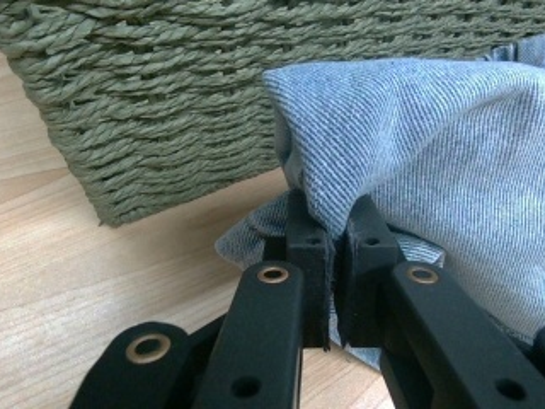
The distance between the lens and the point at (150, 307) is 0.16 m.
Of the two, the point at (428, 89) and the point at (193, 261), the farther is the point at (193, 261).
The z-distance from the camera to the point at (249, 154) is 0.18 m.
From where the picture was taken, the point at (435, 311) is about 0.06 m away.
